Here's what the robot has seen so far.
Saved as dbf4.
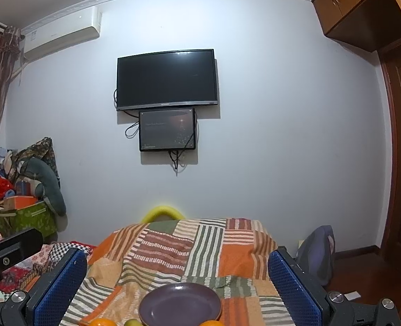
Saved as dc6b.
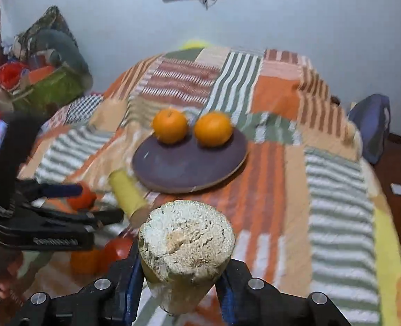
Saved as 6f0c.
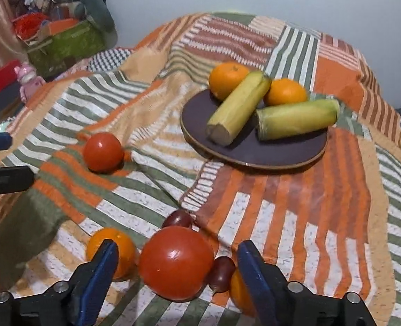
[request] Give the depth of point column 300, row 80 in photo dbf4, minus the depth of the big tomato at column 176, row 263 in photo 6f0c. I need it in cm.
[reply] 139.2
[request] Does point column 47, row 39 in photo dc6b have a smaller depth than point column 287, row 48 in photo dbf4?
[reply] yes
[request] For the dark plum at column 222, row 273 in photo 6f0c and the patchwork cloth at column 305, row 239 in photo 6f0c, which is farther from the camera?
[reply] patchwork cloth
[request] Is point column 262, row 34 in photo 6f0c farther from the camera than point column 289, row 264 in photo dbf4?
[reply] yes
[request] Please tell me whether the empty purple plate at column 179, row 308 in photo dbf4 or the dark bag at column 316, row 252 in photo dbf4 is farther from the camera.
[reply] dark bag
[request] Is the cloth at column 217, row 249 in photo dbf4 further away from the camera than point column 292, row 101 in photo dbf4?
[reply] no
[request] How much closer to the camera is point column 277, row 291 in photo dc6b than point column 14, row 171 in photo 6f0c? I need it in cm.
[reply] 3.6
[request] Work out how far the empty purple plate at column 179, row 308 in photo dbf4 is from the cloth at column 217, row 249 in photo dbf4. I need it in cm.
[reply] 30.5
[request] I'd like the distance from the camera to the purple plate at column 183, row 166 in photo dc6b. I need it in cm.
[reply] 34.0
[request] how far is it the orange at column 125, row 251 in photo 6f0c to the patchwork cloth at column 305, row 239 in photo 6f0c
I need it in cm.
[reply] 14.1
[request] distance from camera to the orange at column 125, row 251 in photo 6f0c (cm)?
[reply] 13.0
